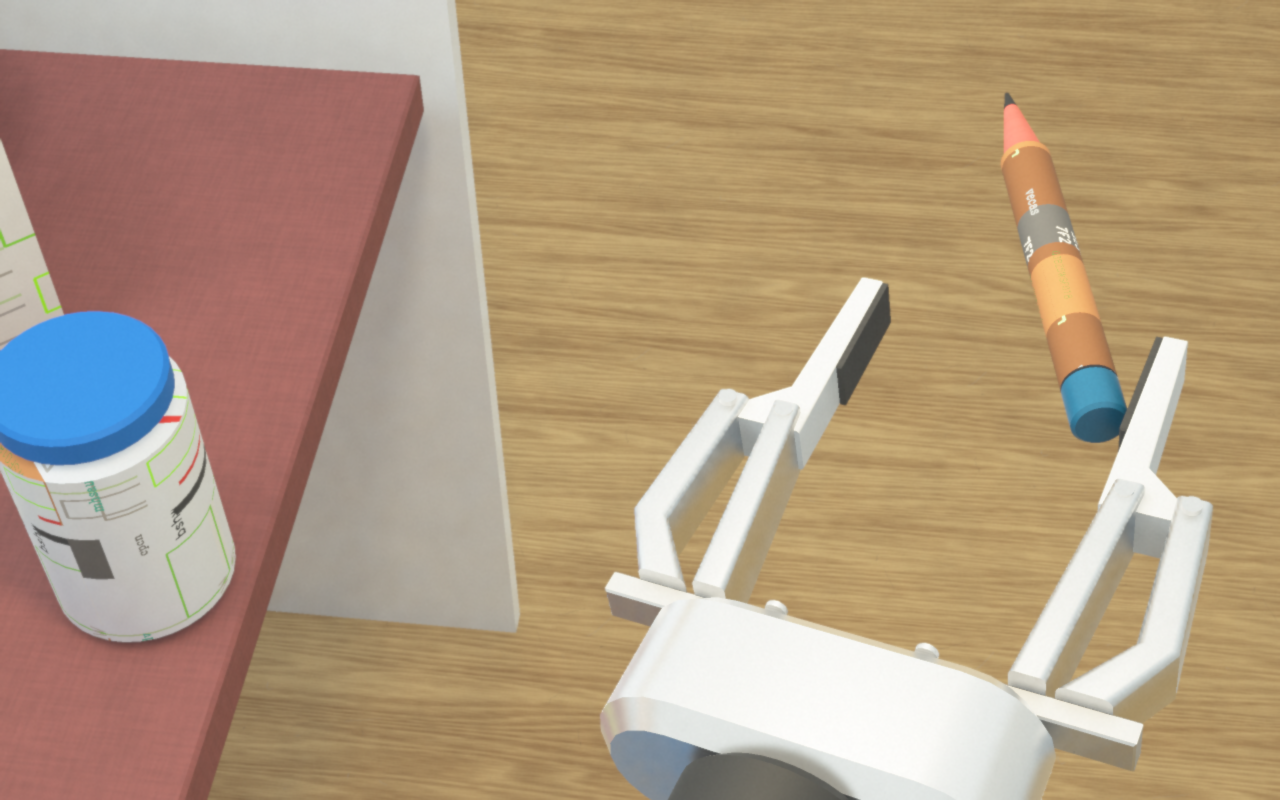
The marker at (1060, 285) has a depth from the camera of 445 mm.
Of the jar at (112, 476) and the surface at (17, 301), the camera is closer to the jar at (112, 476).
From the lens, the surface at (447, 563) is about 1467 mm away.
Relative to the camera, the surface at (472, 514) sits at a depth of 1413 mm.
